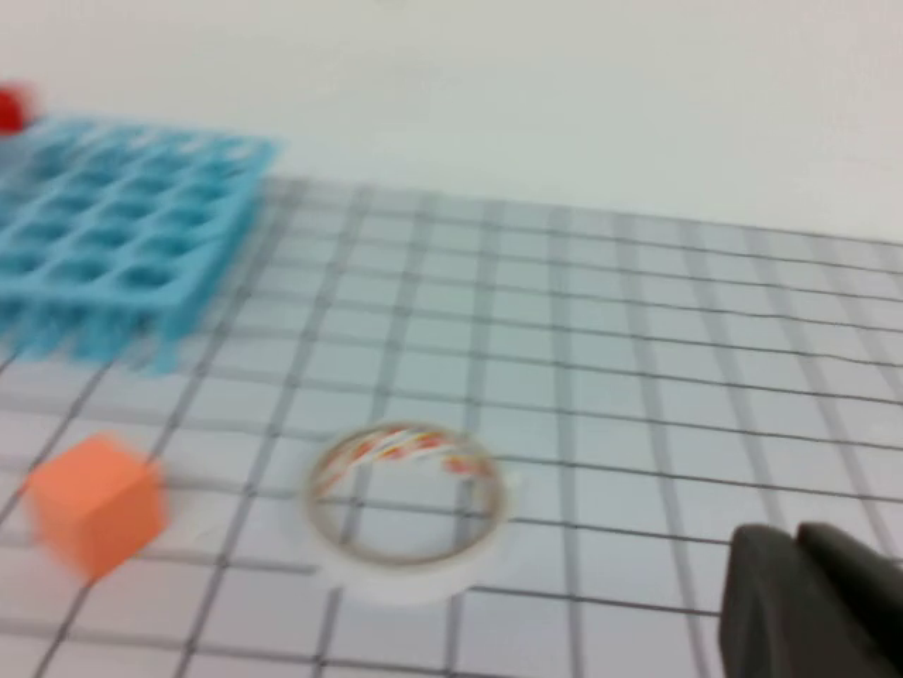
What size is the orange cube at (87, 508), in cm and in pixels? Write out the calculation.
Physical span ≈ 5.3 cm
Edges: (42, 544), (149, 462)
Span in the image = √((149 − 42)² + (544 − 462)²) = 135 px
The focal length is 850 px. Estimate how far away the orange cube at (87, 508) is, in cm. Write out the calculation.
Distance = focal length × physical span / span in the image = 850 × 5.3 / 135 = 33.4 cm
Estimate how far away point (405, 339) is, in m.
0.487
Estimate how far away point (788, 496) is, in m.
0.416
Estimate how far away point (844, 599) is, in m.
0.091
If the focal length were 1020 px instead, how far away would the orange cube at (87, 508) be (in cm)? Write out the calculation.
Distance = focal length × physical span / span in the image = 1020 × 5.3 / 135 = 40.0 cm
